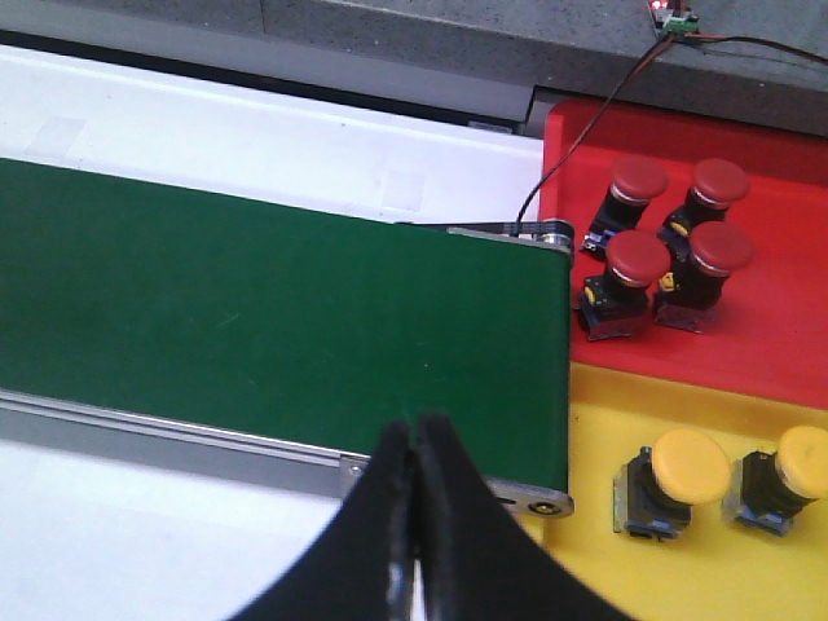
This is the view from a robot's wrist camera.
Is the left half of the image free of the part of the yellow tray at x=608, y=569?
yes
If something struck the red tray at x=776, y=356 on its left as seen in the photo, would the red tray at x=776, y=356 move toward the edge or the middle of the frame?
the edge
